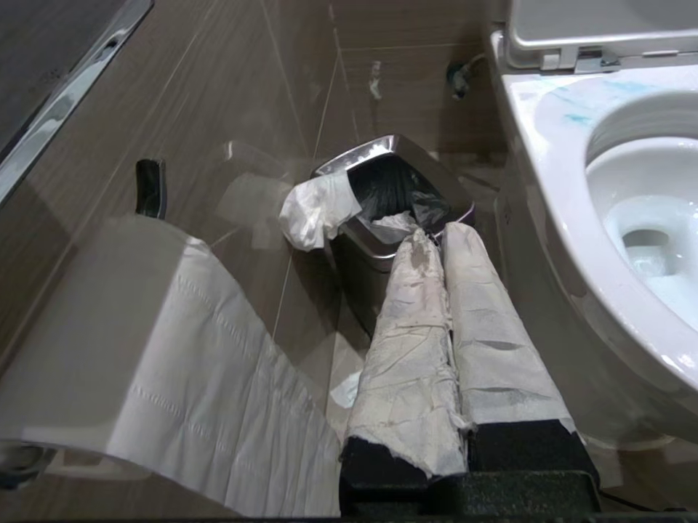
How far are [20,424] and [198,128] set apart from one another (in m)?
0.29

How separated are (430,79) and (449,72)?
0.149 ft

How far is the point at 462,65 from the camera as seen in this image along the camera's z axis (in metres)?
0.94

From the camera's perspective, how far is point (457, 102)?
39.85 inches

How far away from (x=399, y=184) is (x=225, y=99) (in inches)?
14.09

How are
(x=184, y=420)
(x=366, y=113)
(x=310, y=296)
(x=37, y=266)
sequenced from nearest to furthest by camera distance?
1. (x=184, y=420)
2. (x=37, y=266)
3. (x=310, y=296)
4. (x=366, y=113)

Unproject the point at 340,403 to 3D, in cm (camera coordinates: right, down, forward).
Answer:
(-1.3, 23.8, 79.0)

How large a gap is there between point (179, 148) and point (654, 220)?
0.59m

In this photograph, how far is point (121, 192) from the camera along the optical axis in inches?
12.18

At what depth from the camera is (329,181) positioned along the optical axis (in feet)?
2.13

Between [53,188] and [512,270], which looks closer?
[53,188]

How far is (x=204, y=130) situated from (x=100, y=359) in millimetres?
278

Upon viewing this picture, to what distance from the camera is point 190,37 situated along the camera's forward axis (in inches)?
15.41

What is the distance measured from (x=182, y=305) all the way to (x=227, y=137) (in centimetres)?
28.3

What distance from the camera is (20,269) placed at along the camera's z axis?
0.24m

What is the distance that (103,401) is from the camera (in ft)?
0.57

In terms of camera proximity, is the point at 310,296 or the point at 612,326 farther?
the point at 310,296

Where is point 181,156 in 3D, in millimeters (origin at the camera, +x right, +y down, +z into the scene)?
(-128, -81, 377)

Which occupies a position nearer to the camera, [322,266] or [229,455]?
[229,455]

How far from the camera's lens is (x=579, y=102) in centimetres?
53.0

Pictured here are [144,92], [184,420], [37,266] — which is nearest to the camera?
[184,420]

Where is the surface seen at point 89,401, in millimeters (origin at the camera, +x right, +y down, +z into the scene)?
(-89, 49, 171)

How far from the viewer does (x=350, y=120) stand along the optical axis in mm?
1072
